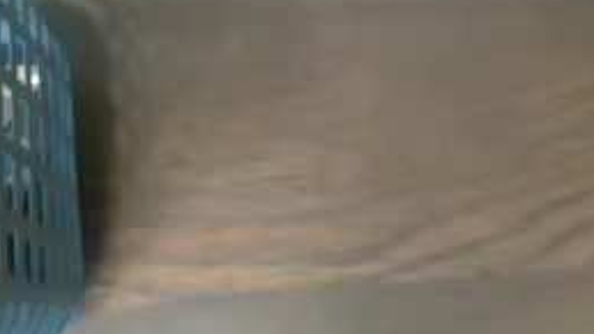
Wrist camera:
Input: How far away does the surface at (x=183, y=21) sit from the point where this was shot?
A) 56.0 cm
B) 121.8 cm
C) 265.0 cm
Output: A) 56.0 cm
Input: Checking: how far is the surface at (x=493, y=187) from my camera right now?
A) 51.2 cm
B) 5.3 cm
C) 24.1 cm
D) 11.3 cm
Output: A) 51.2 cm
Input: Is the separation between the surface at (x=208, y=42) and the camera under 100 cm?
A) No
B) Yes
Output: B) Yes
Input: Compute the depth of the surface at (x=84, y=134) in camera coordinates.
A) 110.3 cm
B) 54.7 cm
Output: B) 54.7 cm
